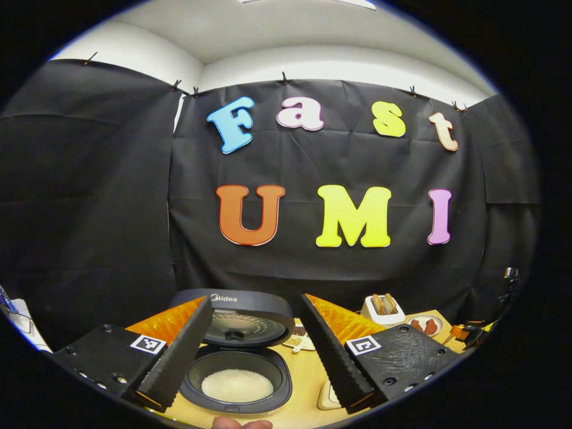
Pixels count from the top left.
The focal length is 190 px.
<question>I need to know which of the spot at pixel (x=247, y=336) and the spot at pixel (x=205, y=140) is farther from the camera. Tell me briefly.</question>
<answer>The spot at pixel (x=205, y=140) is the farther one.</answer>
<question>Please tell me the depth of the spot at pixel (x=354, y=255) as seen from the camera. A rough figure will do. Tell me briefly.</question>
<answer>Maybe 76 cm.</answer>
<question>At what distance from the camera does the spot at pixel (x=167, y=100) appear? A rough figure will do. Tell me briefly.</question>
<answer>Approximately 67 cm.</answer>
<question>What's the length of the vector from the spot at pixel (x=162, y=117) to the spot at pixel (x=354, y=255)? A rough figure will do. Tell me briefly.</question>
<answer>Roughly 117 cm in a straight line.</answer>
<question>Work out how far the spot at pixel (x=163, y=150) is from the camera's viewpoint. A rough figure will do. Tell me briefly.</question>
<answer>The camera is 72 cm from the spot at pixel (x=163, y=150).</answer>
<question>distance from the spot at pixel (x=167, y=100) to the spot at pixel (x=205, y=140)? A rough figure will do. Tell me briefly.</question>
<answer>About 36 cm, straight-line.</answer>
<question>Where along the depth axis is the spot at pixel (x=236, y=124), counting from the camera? A rough figure will do. Tell me briefly.</question>
<answer>It's roughly 78 cm from the lens.</answer>
<question>Estimate the distance from the camera to the spot at pixel (x=162, y=117). A rough figure will do. Tell me briefly.</question>
<answer>The camera is 68 cm from the spot at pixel (x=162, y=117).</answer>
